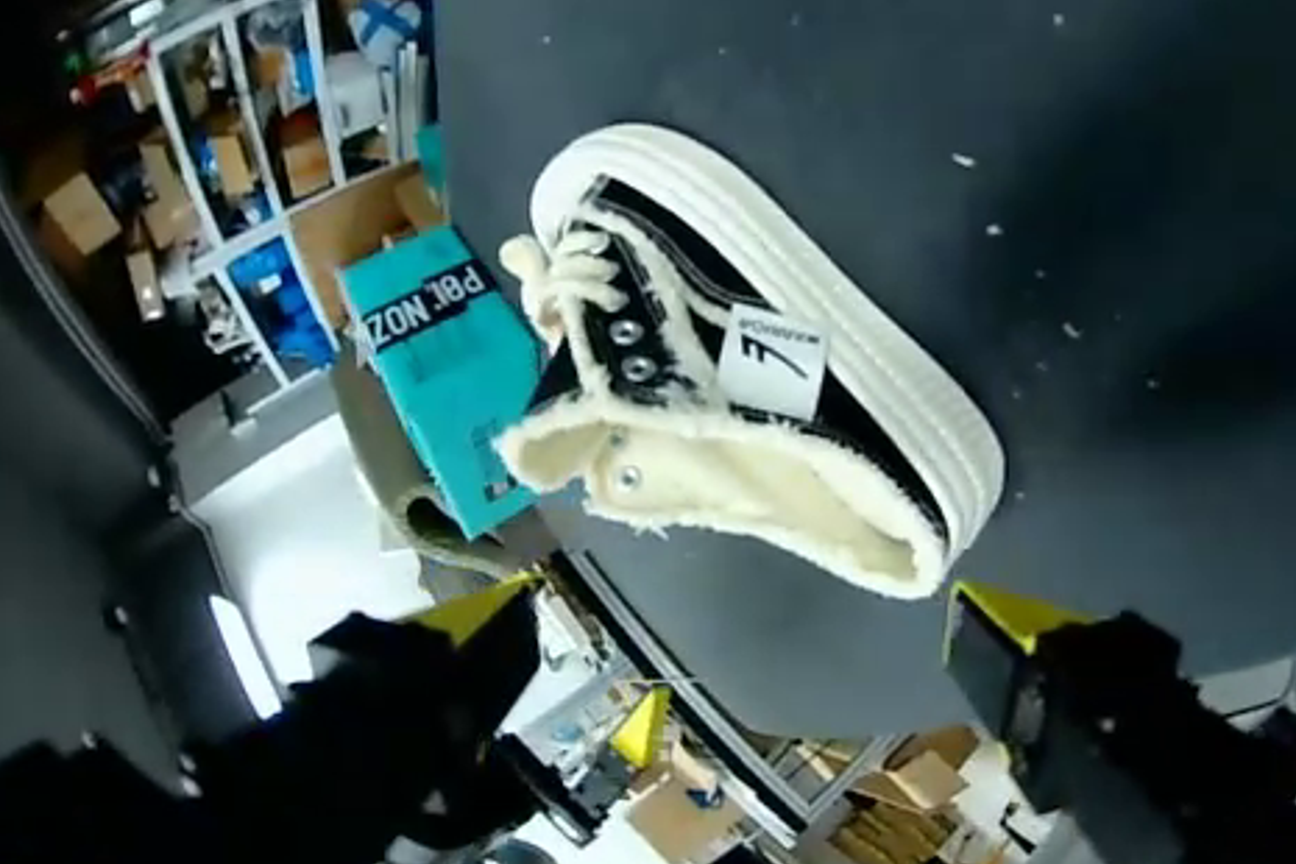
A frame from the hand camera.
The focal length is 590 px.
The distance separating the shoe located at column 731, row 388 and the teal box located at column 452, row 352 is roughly 0.424 meters.
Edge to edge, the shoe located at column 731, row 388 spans 0.127 meters.
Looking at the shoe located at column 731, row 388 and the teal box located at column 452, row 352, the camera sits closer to the shoe.
